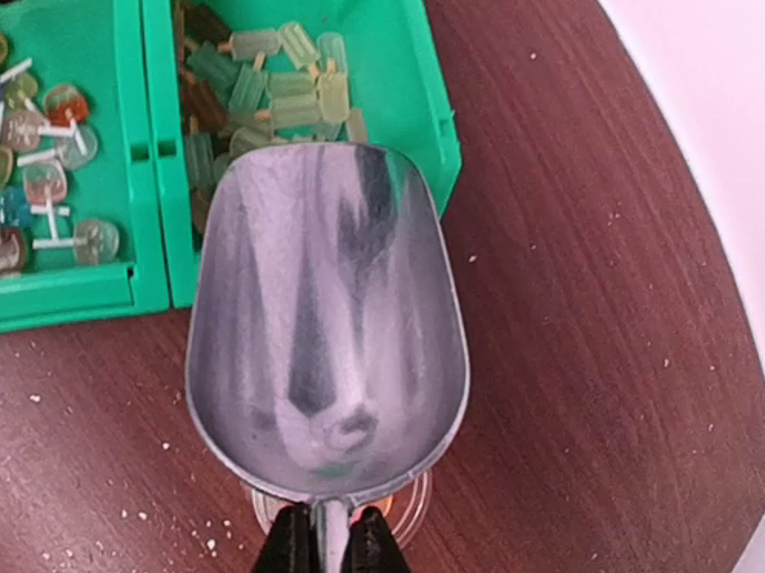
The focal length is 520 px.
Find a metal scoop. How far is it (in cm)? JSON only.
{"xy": [326, 367], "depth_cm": 10.4}
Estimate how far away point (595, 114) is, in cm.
38.5
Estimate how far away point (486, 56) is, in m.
0.354
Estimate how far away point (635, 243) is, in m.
0.378
